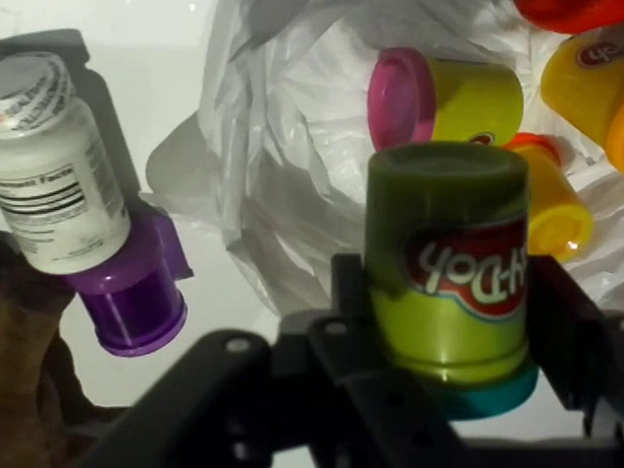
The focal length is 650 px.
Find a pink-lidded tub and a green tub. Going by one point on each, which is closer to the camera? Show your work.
Pink-lidded tub: at (449, 100), depth ≈ 26.8 cm
Green tub: at (457, 309), depth ≈ 13.8 cm
Depths: 13.8 < 26.8
Answer: green tub
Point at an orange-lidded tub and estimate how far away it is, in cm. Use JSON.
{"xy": [614, 100], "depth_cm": 26.7}
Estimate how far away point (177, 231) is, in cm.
33.6
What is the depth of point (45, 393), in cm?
33.5
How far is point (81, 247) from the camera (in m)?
0.268
